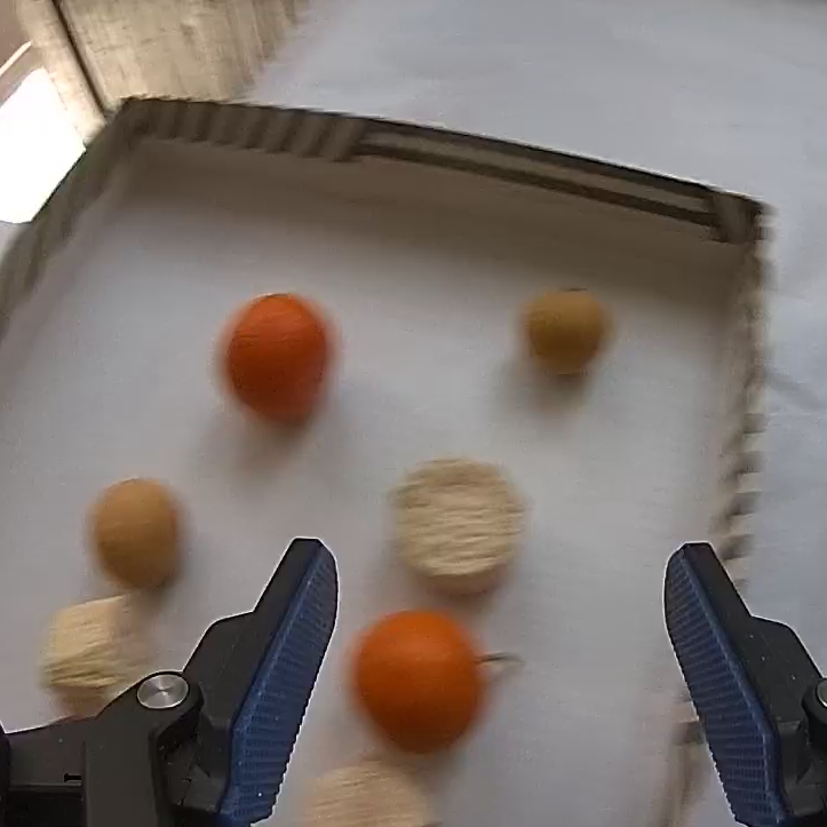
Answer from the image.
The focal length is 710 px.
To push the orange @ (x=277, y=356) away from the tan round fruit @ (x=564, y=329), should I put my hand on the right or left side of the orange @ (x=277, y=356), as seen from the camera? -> Right.
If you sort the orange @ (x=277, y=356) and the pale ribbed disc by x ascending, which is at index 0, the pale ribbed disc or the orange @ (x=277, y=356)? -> The orange.
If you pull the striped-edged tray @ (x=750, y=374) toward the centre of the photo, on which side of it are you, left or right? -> Left.
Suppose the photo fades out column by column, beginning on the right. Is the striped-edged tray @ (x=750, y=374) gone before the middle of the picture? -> Yes.
